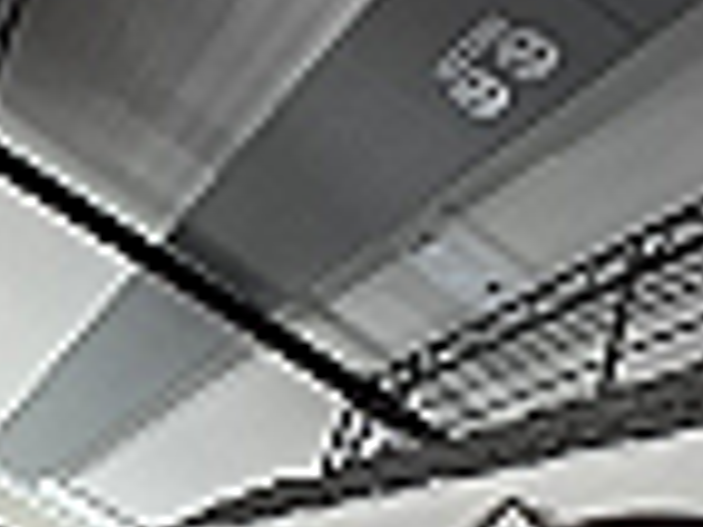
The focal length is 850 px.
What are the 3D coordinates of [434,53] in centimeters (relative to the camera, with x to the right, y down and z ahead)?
(4.6, -12.3, 53.6)

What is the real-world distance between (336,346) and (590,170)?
14.27 inches

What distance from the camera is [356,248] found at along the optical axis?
0.711 metres

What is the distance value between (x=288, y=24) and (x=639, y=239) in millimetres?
288

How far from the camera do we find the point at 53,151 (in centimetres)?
80.8

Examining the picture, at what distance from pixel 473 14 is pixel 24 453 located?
3.934ft

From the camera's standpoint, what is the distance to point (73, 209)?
752 mm

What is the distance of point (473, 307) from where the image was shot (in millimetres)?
781

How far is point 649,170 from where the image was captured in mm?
615

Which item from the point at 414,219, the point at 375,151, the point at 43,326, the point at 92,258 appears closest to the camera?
the point at 375,151

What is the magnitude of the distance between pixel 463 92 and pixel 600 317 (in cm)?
26.6

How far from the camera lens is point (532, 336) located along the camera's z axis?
0.768m

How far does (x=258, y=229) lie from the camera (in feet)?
2.402

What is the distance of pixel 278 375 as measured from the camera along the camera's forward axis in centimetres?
99.7

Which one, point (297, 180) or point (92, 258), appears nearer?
point (297, 180)

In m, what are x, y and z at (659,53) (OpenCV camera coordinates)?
(0.174, -0.120, 0.550)

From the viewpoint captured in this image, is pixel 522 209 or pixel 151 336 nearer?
pixel 522 209

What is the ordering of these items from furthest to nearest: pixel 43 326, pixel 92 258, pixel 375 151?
1. pixel 43 326
2. pixel 92 258
3. pixel 375 151

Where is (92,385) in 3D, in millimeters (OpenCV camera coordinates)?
(-348, 164, 1106)

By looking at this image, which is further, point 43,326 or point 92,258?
point 43,326

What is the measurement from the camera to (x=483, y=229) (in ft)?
2.306

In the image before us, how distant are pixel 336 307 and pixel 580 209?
284 millimetres

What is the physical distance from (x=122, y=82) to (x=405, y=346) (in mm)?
376
